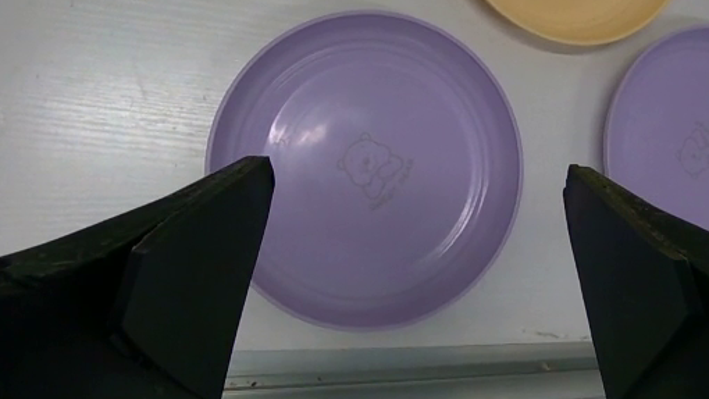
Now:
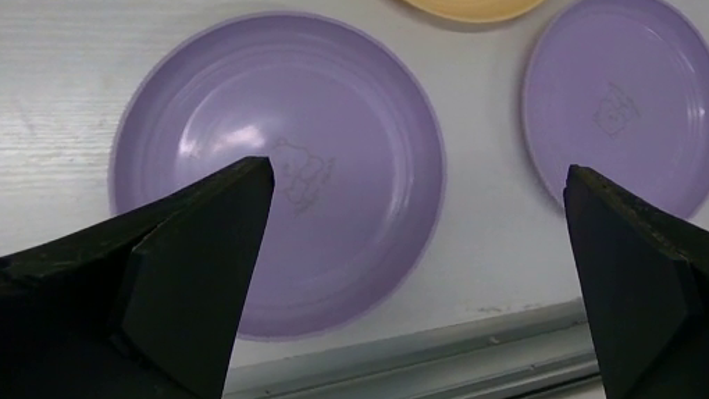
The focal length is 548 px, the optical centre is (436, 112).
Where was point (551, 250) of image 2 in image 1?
hidden
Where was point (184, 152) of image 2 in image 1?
[274, 135]
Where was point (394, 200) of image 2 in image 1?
[465, 210]
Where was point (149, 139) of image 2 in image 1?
[245, 118]
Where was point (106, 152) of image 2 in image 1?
[206, 124]
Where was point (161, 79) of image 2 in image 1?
[265, 63]
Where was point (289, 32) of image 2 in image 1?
[387, 33]
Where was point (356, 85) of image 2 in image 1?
[443, 92]
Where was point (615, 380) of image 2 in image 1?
on the gripper
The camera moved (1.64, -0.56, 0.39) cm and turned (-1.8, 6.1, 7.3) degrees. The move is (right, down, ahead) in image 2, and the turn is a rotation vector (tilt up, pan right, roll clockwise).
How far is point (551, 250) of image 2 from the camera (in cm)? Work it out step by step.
In image 1: hidden, so can't triangulate
Depth ≈ 41.6 cm
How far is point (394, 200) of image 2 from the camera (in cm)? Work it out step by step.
In image 1: (465, 210)
Lens distortion: small
Corrected for the turn = (465, 210) rotated by (1.8, -6.1, -7.3) degrees = (418, 192)
Shift in x = 418 - 394 = 24 px
Pixels from centre = 418 - 436 = -18 px
Depth = (focal length * move right - pixels from centre * move ahead) / shift = (548 * 1.64 - (-18) * 0.39) / 24 = (898.72 - (-7.02)) / 24 = 905.74 / 24 = 37.7 cm
